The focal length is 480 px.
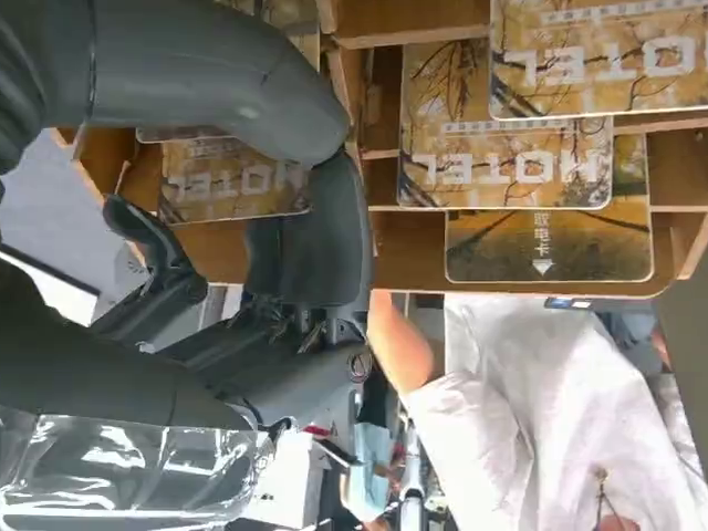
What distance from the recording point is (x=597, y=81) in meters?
0.11

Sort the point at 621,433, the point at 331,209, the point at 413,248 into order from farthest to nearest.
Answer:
the point at 621,433, the point at 413,248, the point at 331,209

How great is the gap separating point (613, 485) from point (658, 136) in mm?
804

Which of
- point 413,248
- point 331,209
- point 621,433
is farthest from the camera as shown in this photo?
point 621,433

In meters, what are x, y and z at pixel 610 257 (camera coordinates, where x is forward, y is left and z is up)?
(0.135, -0.070, 0.002)

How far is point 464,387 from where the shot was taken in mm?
771

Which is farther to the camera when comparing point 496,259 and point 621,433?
point 621,433

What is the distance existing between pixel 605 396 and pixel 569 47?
2.692ft

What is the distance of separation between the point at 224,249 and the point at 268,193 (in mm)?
73

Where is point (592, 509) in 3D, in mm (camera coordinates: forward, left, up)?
(761, -373, -383)

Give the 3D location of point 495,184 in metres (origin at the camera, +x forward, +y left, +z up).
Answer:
(0.131, -0.038, 0.022)

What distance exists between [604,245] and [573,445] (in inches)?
29.46

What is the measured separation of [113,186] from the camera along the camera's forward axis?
0.18 metres

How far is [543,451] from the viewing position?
75.4 centimetres

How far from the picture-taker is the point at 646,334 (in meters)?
0.83

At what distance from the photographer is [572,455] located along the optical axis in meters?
0.76

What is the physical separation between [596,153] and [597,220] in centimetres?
2.1

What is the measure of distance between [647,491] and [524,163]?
87.4 cm

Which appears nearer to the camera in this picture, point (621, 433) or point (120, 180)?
point (120, 180)

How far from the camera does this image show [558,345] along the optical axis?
81.2 cm

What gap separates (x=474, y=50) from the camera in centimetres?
13.4

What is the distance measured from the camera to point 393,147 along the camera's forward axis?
14.3cm
